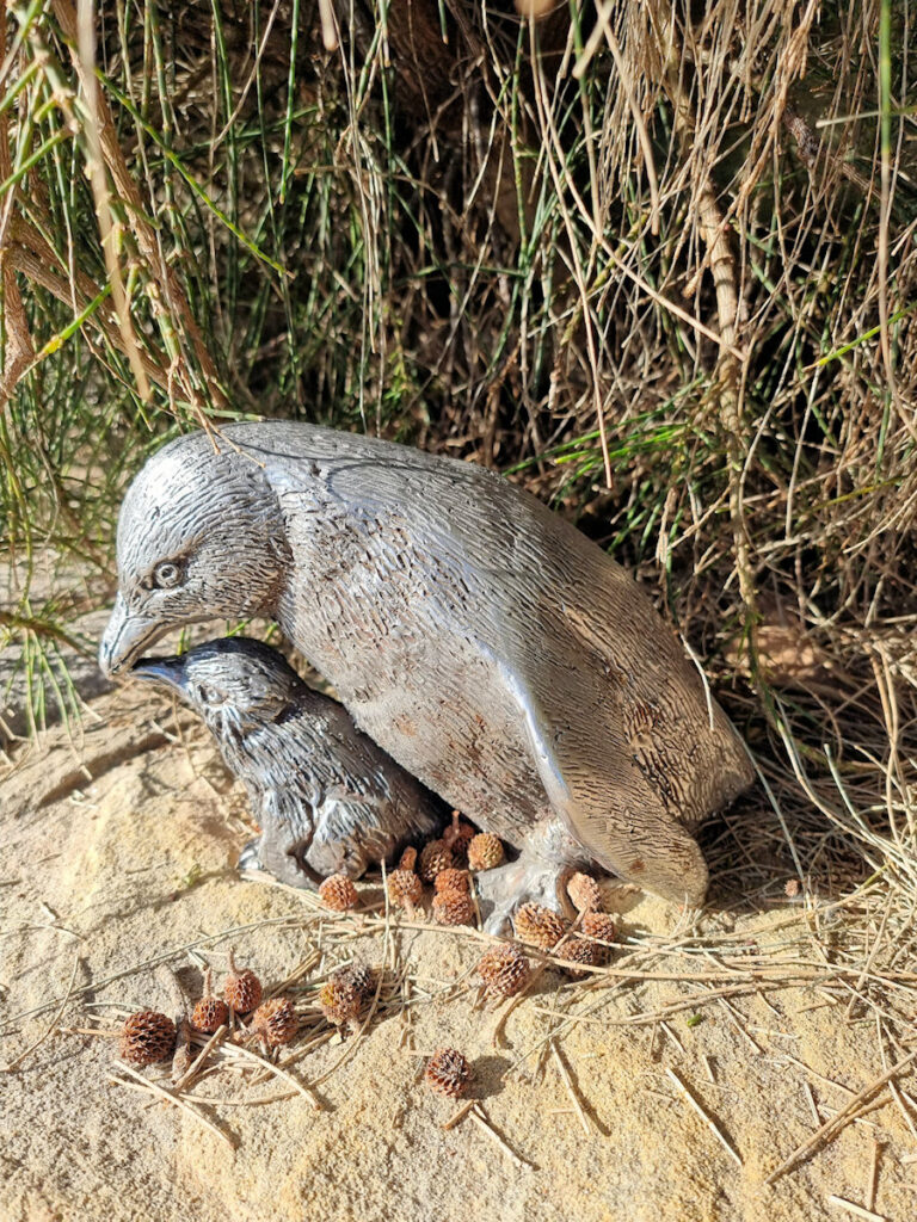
If you measured the twig at 170,1100 with a tape, what would you get along its longest side?
Roughly 0.050 metres.

Let me know the length of the adult penguin statue at 447,642.
Roughly 0.246 metres.

How much distance lies between the twig at 170,1100 and the adult penguin statue at 447,642, point to point?
Roughly 0.186 metres.

